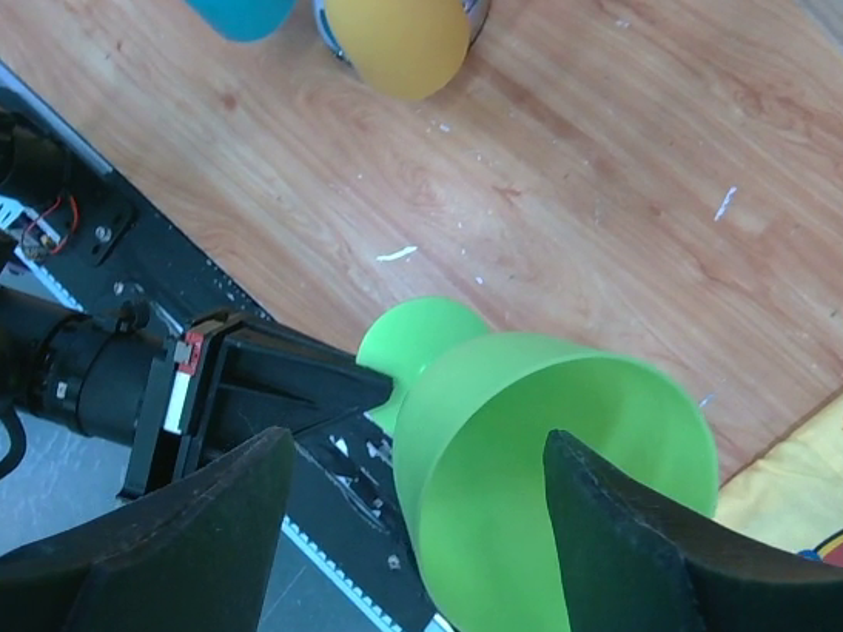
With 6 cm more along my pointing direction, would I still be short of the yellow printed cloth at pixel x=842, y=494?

Yes.

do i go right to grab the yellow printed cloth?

Yes.

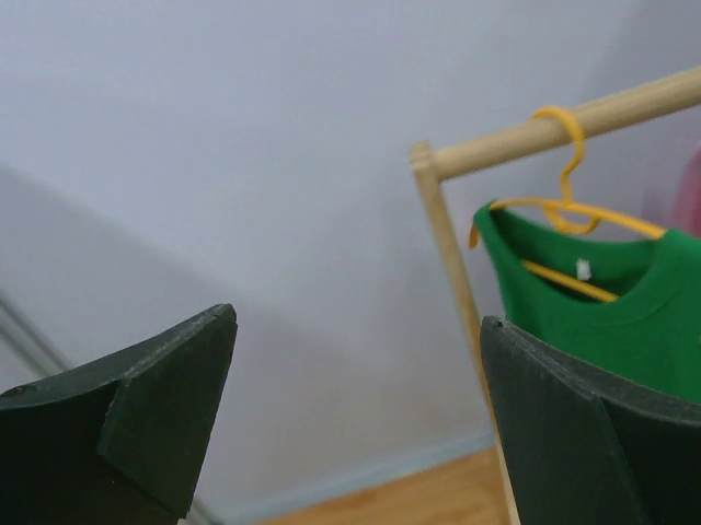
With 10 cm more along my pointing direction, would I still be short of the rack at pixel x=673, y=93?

Yes.

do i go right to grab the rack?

Yes.

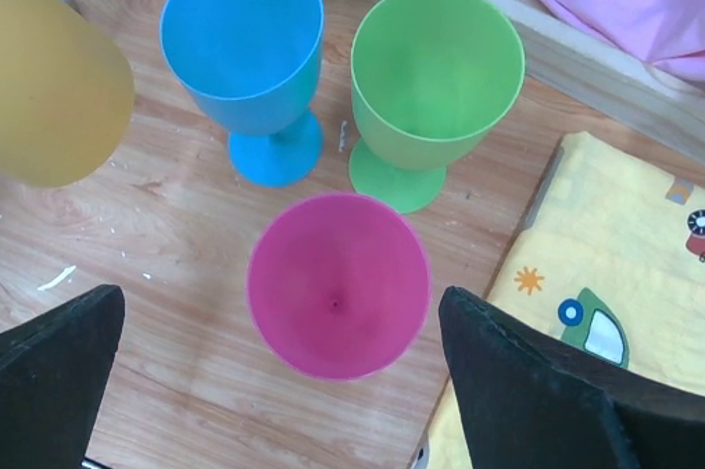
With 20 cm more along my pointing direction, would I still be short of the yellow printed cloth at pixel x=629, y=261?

No.

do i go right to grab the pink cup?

Yes.

